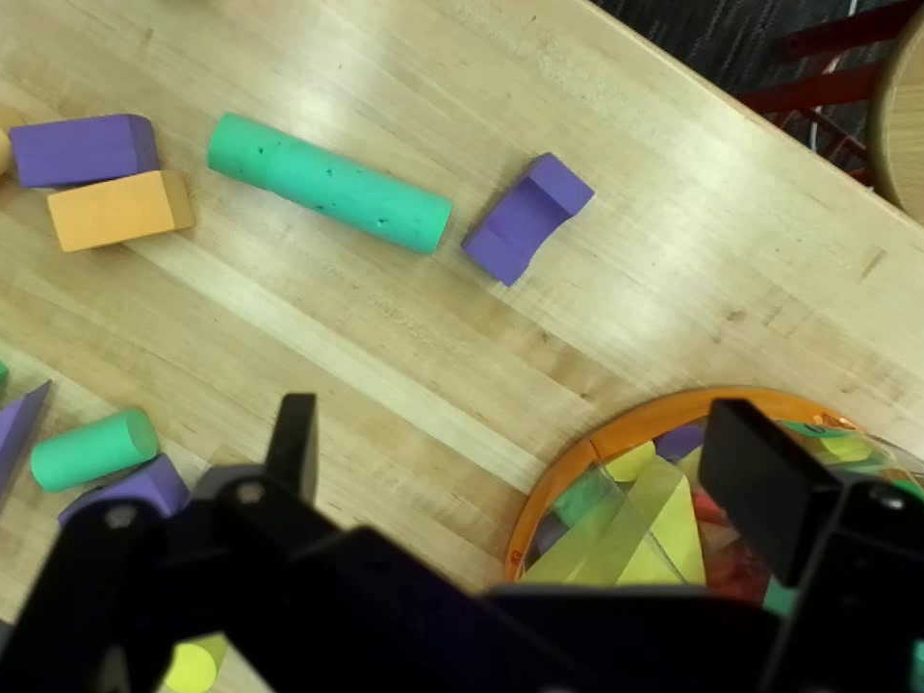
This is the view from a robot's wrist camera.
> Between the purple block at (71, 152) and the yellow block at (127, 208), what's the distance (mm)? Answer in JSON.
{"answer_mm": 48}
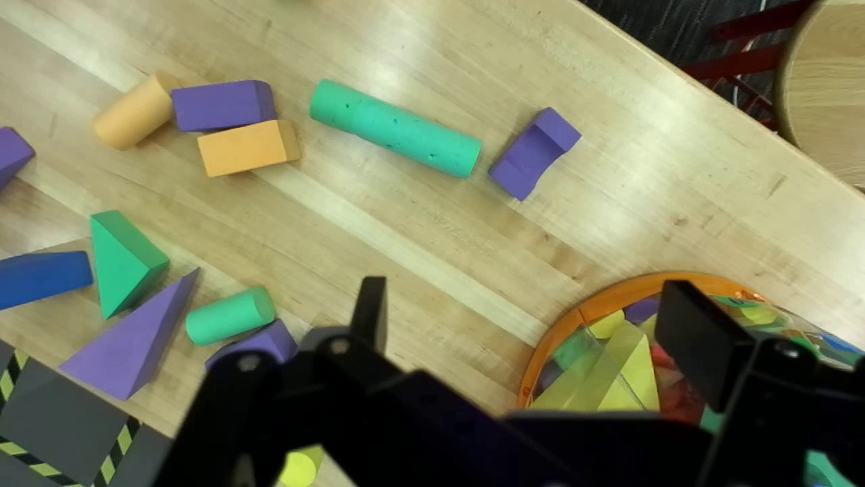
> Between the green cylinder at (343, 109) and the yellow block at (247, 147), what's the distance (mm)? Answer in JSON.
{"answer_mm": 94}
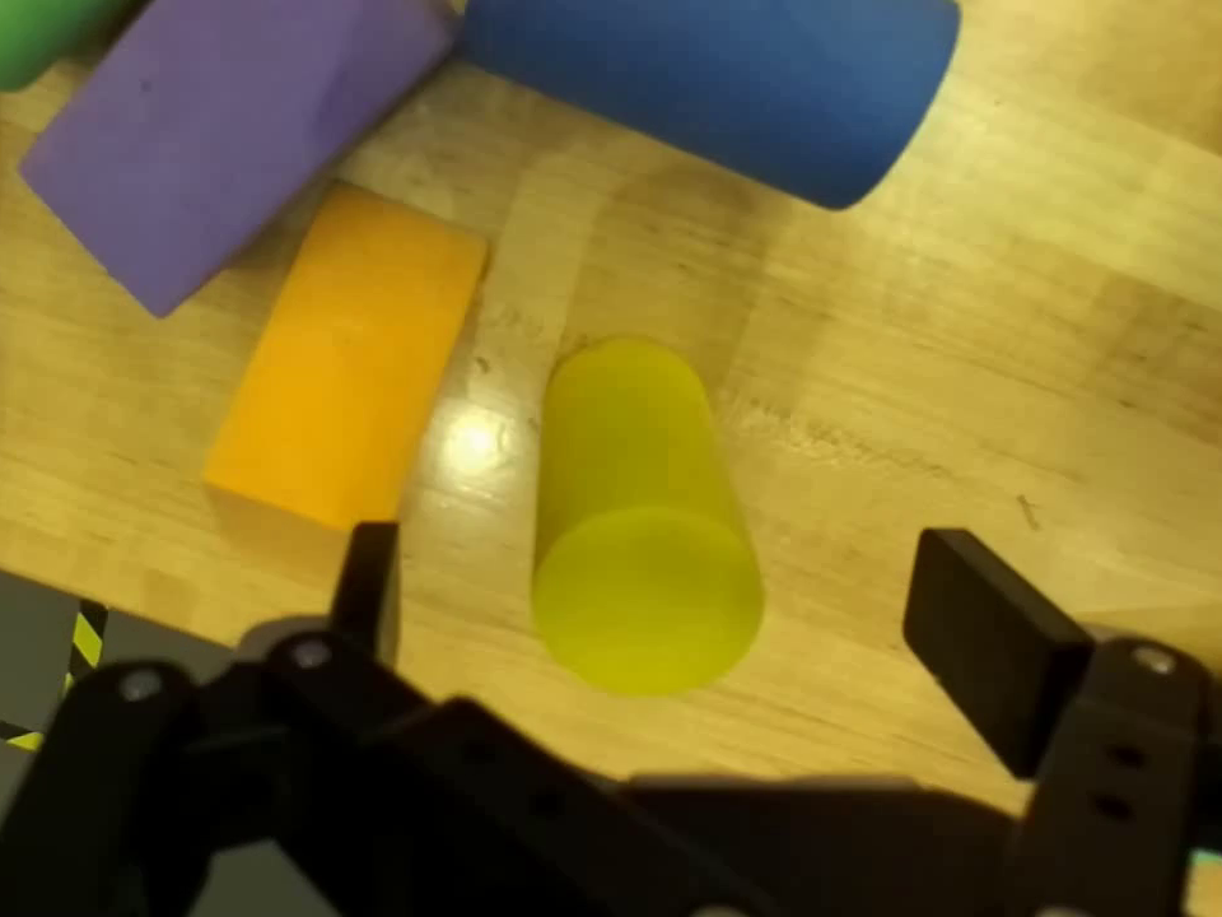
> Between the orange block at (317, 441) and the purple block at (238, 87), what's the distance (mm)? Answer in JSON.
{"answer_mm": 64}
